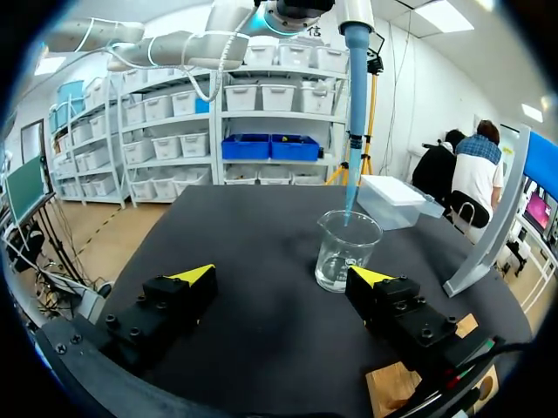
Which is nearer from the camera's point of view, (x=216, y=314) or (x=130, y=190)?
(x=216, y=314)

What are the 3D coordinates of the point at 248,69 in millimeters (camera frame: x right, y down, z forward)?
(-282, -1127, 1221)

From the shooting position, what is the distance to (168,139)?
1456mm

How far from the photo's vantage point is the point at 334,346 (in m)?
0.134

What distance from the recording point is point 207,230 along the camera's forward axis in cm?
29.2

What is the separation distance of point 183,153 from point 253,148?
2.404ft

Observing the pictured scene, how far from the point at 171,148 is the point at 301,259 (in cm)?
180.1

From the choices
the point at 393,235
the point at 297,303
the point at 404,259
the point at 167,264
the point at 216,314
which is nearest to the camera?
the point at 216,314

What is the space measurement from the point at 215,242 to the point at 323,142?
2.048 m

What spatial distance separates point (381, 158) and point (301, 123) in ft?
3.810

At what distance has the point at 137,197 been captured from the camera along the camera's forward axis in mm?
1659

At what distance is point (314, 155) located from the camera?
155.5cm

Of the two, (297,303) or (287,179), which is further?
(287,179)

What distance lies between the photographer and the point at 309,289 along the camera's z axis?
200 mm

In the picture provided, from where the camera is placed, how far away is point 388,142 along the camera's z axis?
204.3cm

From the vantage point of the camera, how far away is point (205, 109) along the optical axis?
139.5cm

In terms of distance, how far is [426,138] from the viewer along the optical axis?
2039mm

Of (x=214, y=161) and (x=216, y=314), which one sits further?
(x=214, y=161)

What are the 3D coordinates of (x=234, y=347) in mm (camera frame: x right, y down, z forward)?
(-45, 136, 130)

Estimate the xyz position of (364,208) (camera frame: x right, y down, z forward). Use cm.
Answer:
(18.1, 1.0, 37.7)

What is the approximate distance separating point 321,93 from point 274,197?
4.355 feet

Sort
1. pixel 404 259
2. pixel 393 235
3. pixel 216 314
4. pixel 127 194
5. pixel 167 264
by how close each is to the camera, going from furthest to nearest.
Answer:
pixel 127 194, pixel 393 235, pixel 404 259, pixel 167 264, pixel 216 314

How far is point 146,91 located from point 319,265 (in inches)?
96.19
